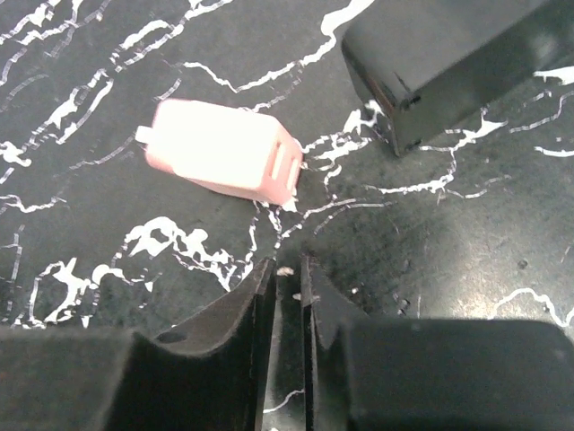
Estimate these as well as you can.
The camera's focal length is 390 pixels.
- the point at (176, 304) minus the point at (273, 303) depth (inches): 1.1
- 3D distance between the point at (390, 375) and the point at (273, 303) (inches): 4.6
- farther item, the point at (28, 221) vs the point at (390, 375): point at (28, 221)
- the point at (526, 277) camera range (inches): 5.2
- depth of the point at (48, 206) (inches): 8.1
